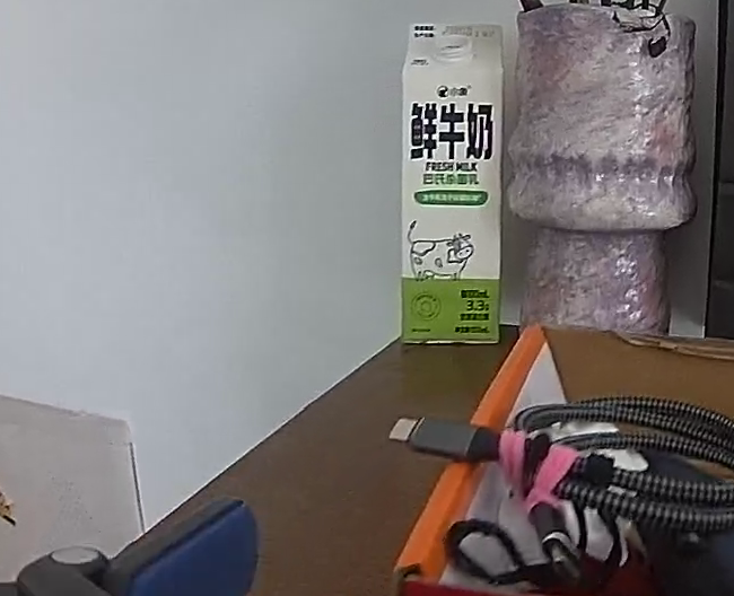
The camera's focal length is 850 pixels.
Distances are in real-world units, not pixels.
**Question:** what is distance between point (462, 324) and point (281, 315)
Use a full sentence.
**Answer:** Measured in 3D, the distance from point (462, 324) to point (281, 315) is 23.1 cm.

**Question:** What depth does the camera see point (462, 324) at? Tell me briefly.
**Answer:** Point (462, 324) lies at roughly 61.8 cm from the camera.

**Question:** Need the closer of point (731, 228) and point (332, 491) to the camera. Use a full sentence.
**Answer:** Of point (731, 228) and point (332, 491), the shallower in depth is point (332, 491).

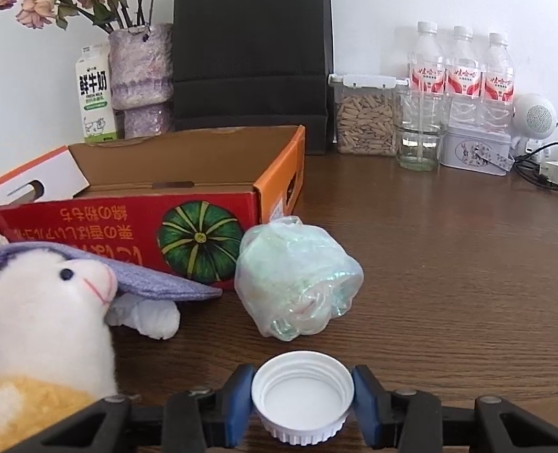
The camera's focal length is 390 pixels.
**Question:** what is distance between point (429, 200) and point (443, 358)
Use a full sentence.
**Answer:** Measured in 3D, the distance from point (429, 200) to point (443, 358) is 25.5 cm.

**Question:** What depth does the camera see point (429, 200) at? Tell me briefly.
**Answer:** Point (429, 200) lies at roughly 41.3 cm from the camera.

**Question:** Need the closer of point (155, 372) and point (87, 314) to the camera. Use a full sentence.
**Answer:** Of point (155, 372) and point (87, 314), the shallower in depth is point (87, 314).

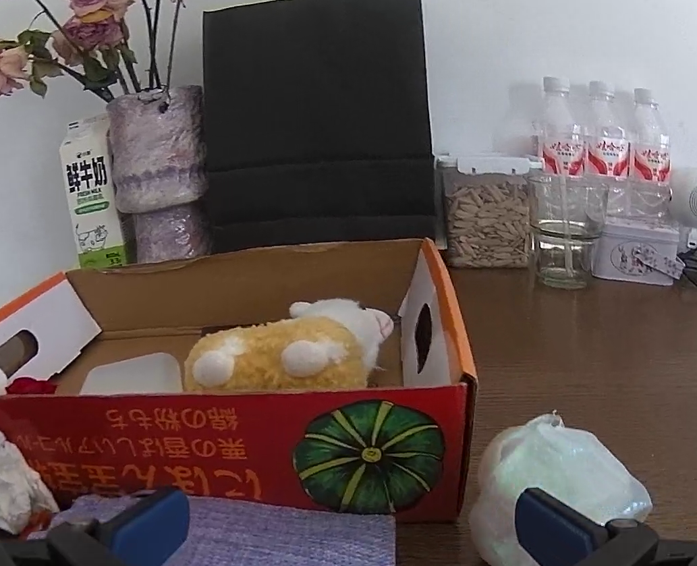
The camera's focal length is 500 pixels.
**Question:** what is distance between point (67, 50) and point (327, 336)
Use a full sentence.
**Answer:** Measured in 3D, the distance from point (67, 50) to point (327, 336) is 58.1 cm.

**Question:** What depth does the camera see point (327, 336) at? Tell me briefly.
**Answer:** Point (327, 336) lies at roughly 25.8 cm from the camera.

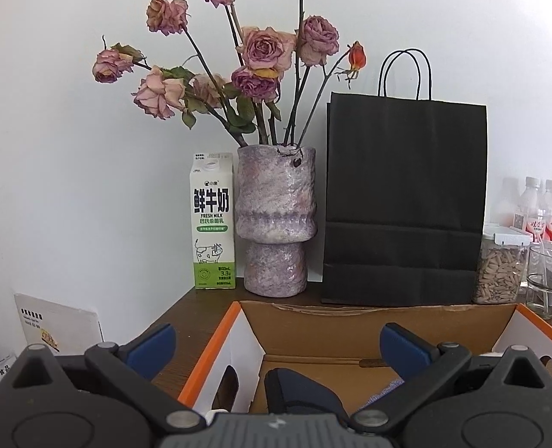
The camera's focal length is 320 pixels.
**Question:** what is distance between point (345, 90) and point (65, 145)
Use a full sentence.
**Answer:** Measured in 3D, the distance from point (345, 90) to point (65, 145) is 67.9 cm.

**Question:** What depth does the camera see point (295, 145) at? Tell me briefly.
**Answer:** Point (295, 145) lies at roughly 47.6 cm from the camera.

